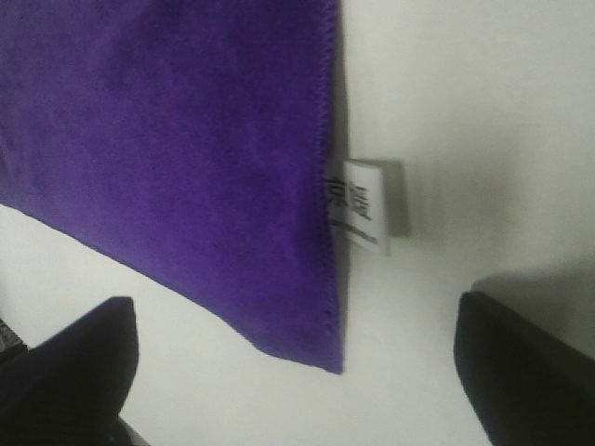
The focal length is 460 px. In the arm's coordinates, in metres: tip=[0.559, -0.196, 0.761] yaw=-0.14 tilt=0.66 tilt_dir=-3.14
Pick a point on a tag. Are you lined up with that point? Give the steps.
Tag: at (363, 205)
Going straight down, the gripper lands at: (334, 295)
Error right in the picture ≈ 0.008 m
Error up in the picture ≈ 0.031 m
Picture right, in the arm's axes = (cos(yaw), sin(yaw)) = (cos(-0.14), sin(-0.14)) = (0.990, -0.140)
Picture up, in the arm's axes = (-sin(yaw), cos(yaw)) = (0.140, 0.990)
Move = error right × picture right + error up × picture up = 0.008 × (0.990, -0.140) + 0.031 × (0.140, 0.990) = (0.012, 0.030) m
Goal = tip + move = (0.559, -0.196) + (0.012, 0.030) = (0.571, -0.166) m
Distance to move = √(0.012² + 0.030²) = 0.032 m
Lined up (within 0.02 m)? 0.032 ≥ 0.02, so no
